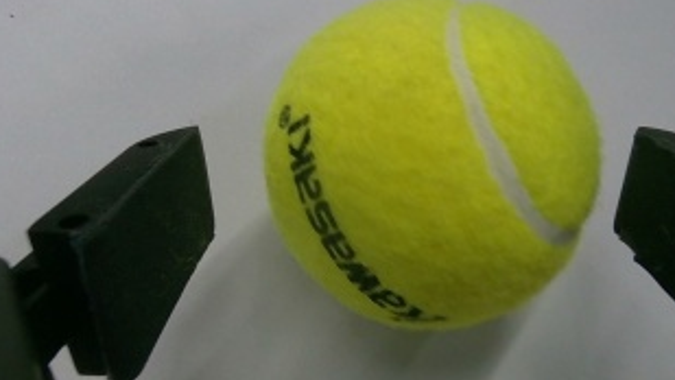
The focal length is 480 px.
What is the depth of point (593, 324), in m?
0.12
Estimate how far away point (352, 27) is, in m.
0.08
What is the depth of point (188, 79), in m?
0.14
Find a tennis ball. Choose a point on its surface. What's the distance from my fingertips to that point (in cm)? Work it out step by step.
Where the fingertips would meet: at (405, 171), depth ≈ 10.8 cm
Tennis ball: at (433, 140), depth ≈ 6.8 cm
Forward = object depth − fingertip depth = 6.8 − 10.8 = -4.0 cm
Right of the fingertips ≈ 0.2 cm
Down from the fingertips ≈ -0.3 cm
Total distance = √(forward² + right² + down²) = √((-4.0)² + 0.2² + (-0.3)²) = 4.0 cm
